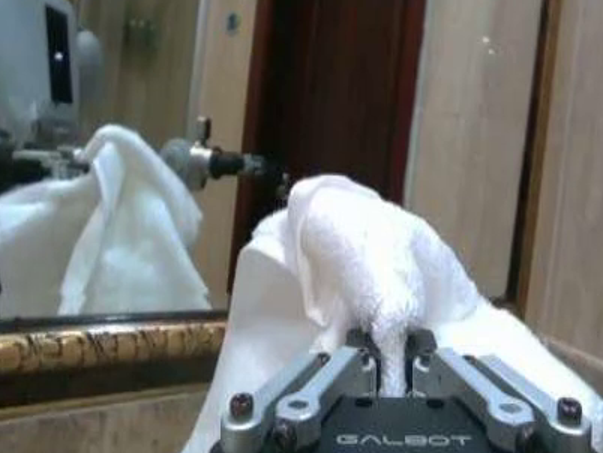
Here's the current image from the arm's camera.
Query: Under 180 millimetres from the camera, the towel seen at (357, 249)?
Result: no
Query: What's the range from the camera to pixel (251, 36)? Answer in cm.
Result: 172.5 centimetres
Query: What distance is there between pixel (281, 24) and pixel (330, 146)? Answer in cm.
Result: 39.7 centimetres
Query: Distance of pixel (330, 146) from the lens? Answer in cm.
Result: 148.8 centimetres
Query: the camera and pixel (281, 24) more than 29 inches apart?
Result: yes
